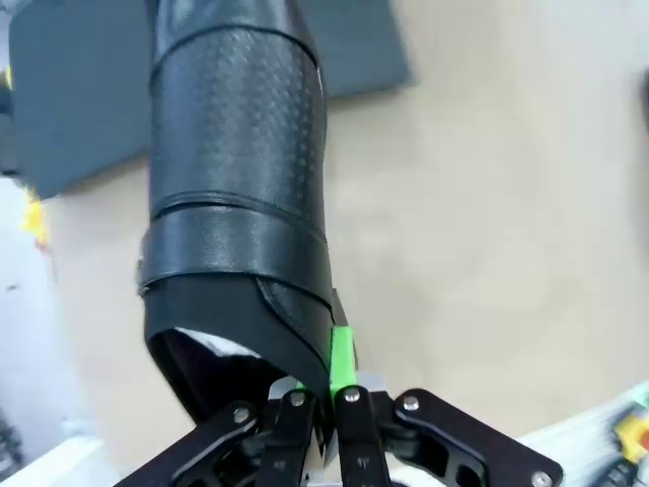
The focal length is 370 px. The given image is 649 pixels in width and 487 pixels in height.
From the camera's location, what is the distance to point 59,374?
1.39 m

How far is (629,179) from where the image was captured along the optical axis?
34.6 centimetres

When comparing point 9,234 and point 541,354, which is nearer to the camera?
point 541,354

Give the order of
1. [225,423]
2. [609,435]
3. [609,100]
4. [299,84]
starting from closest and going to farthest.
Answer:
[225,423]
[299,84]
[609,100]
[609,435]

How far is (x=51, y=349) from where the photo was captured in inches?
54.72

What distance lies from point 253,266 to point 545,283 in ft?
1.20

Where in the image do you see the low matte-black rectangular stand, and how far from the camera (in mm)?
(350,46), 294 mm

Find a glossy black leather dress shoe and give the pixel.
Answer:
[238, 183]

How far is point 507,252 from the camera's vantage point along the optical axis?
35.8 centimetres

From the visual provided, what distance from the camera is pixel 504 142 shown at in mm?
356

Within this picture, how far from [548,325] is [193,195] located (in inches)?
15.57

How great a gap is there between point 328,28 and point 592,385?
49.6 centimetres

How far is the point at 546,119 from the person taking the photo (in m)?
0.35

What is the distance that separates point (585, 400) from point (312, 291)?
442 mm

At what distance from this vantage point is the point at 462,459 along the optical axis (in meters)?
0.08

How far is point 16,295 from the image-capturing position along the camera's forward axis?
4.600 ft

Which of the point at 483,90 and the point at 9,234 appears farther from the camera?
the point at 9,234

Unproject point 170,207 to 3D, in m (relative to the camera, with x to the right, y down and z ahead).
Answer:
(-0.047, -0.013, 0.105)

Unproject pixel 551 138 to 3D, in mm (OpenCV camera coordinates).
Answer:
(257, -127, 352)
